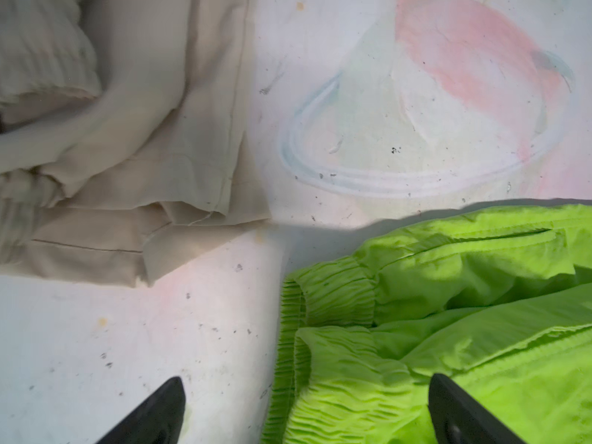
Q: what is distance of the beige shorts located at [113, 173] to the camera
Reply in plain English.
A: Close to 144 millimetres.
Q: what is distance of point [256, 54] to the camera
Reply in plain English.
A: Close to 178 millimetres.
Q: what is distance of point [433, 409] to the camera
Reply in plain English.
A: Close to 82 millimetres.
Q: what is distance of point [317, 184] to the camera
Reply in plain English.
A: Close to 184 millimetres.
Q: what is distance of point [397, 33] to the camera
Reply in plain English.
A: Close to 197 millimetres.
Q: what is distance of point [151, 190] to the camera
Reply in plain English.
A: Close to 139 millimetres.
